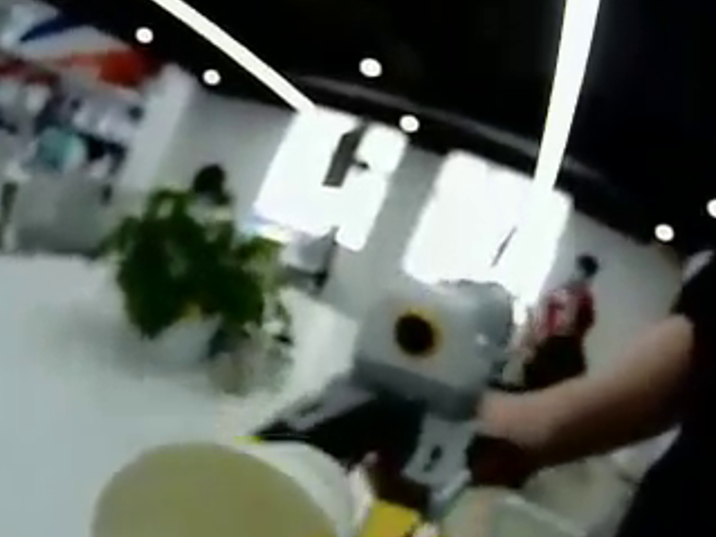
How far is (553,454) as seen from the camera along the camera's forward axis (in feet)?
1.070

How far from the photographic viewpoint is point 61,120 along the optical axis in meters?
3.257

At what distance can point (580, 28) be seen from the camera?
200.7 centimetres

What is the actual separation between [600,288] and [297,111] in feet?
14.308

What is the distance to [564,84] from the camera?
2692 mm

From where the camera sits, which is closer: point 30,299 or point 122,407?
point 122,407

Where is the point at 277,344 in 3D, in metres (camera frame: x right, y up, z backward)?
(-0.155, -0.145, -0.902)

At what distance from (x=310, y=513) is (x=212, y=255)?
73.6 centimetres

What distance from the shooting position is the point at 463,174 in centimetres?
571.5

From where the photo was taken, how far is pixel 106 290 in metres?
1.100

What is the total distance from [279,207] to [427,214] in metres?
1.839

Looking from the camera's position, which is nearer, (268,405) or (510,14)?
(268,405)

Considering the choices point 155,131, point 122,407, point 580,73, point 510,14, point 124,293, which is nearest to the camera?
point 122,407

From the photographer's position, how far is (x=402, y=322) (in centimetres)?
25.6

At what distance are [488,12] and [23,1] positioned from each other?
4.623 metres

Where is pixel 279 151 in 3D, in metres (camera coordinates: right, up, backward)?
(-1.002, 1.541, -6.078)

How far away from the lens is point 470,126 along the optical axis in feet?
15.901

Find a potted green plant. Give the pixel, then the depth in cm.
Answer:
[187,272], 74.1 cm
